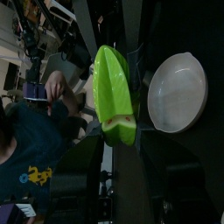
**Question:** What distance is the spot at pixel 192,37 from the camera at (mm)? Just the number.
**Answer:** 299

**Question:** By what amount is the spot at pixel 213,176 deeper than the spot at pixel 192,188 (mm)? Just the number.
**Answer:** 152

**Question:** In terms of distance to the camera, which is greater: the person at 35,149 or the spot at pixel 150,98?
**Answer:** person at 35,149

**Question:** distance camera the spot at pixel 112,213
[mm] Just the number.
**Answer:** 382

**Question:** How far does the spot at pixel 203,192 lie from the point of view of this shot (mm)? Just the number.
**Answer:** 70

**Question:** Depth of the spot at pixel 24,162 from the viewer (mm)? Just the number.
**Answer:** 660

